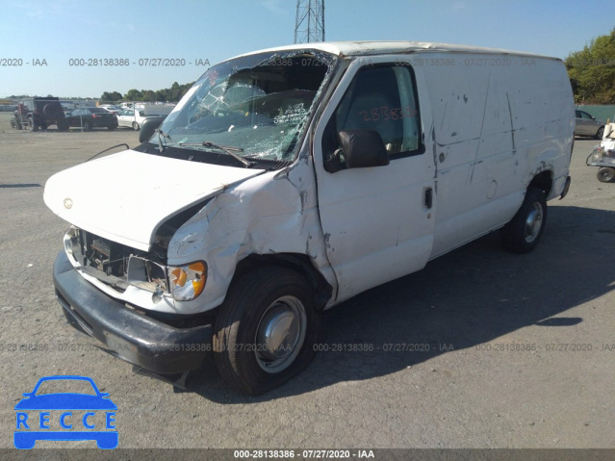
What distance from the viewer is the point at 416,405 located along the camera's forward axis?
3.25 metres

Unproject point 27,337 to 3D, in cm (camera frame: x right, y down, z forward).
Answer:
(-227, 87, 401)

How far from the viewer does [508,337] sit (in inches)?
163

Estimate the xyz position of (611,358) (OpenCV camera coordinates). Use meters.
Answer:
(2.37, 1.00, 3.86)

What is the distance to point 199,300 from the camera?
2.88 meters

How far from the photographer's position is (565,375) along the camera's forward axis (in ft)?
11.9

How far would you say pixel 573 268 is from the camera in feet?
18.9

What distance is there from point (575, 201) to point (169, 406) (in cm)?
876

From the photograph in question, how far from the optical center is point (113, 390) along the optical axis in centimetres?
339

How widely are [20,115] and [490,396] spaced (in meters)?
30.5

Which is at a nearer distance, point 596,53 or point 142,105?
point 142,105

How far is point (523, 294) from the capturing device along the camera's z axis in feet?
16.4

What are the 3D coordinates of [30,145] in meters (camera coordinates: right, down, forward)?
(-10.90, -3.33, 19.44)

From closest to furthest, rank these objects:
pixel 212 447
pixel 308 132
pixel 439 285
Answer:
pixel 212 447 < pixel 308 132 < pixel 439 285

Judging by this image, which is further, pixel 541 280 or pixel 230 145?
pixel 541 280

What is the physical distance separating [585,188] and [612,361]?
26.7 ft

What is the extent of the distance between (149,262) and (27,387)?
1.36m

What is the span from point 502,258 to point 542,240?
1156 mm

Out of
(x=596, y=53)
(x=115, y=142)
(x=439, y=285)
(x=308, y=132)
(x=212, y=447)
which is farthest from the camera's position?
(x=596, y=53)

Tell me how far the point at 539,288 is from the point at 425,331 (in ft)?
5.56

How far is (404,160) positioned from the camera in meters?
3.94

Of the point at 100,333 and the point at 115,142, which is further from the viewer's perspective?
the point at 115,142

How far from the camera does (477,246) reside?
658 centimetres
